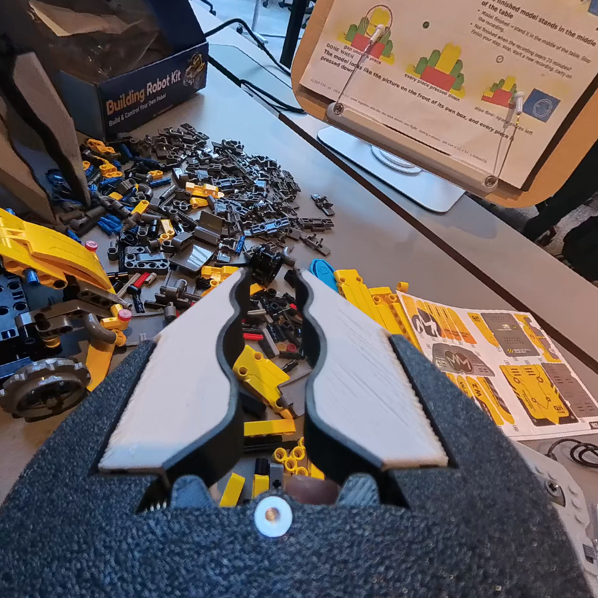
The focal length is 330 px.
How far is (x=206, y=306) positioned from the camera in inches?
4.21

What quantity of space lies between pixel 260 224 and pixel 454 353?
0.209 meters

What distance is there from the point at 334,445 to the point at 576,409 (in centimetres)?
33.8

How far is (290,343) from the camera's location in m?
0.252

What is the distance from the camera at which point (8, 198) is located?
0.832 ft

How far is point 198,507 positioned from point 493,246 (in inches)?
19.60

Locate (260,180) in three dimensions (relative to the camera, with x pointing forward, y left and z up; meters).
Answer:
(0.373, 0.046, 0.133)

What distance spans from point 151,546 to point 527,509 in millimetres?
62

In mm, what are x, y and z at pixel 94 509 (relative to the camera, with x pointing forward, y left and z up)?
(53, 35, -36)

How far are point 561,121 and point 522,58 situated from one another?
3.13 inches

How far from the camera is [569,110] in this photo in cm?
37.9

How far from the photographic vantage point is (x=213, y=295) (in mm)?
113

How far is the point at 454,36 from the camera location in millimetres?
373

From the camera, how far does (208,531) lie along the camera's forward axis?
0.157 feet

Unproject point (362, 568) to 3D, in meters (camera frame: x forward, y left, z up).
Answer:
(0.046, -0.009, -0.038)

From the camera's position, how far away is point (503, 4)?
1.187 feet

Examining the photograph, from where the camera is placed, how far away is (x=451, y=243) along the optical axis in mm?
429

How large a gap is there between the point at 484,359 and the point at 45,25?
1.646 ft
